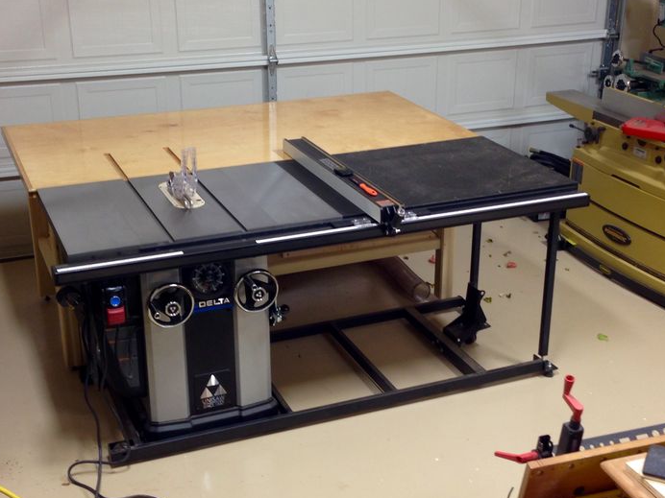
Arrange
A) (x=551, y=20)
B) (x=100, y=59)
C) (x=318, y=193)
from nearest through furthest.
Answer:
(x=318, y=193), (x=100, y=59), (x=551, y=20)

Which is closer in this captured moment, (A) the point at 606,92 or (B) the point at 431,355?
(B) the point at 431,355

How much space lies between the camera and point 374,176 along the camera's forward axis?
3.40m

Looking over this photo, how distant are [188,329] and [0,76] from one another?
6.89ft

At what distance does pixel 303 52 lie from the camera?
16.5ft

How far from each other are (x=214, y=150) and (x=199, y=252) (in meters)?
1.01

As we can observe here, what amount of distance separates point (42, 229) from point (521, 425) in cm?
208

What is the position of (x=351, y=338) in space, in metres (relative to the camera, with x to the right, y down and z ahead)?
(0.08, 0.38, 3.99)

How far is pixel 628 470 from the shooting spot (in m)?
1.87

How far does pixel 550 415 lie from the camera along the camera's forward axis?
3415 millimetres

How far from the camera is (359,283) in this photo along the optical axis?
453cm

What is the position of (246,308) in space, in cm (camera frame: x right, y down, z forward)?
(-29, 20, 310)

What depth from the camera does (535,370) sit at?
3.68 m

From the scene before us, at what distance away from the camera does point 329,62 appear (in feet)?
16.7

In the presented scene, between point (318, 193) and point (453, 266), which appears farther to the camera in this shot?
point (453, 266)

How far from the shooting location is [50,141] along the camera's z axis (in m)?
3.85

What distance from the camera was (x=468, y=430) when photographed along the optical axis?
332 centimetres

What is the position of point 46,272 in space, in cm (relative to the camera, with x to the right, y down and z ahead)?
(-131, 11, 427)

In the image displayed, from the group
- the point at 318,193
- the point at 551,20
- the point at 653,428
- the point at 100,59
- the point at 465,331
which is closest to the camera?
the point at 653,428

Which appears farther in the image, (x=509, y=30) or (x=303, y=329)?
(x=509, y=30)

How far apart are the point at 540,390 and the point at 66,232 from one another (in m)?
1.85

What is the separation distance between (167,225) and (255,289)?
13.9 inches

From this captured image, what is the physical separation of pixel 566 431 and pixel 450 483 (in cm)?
106
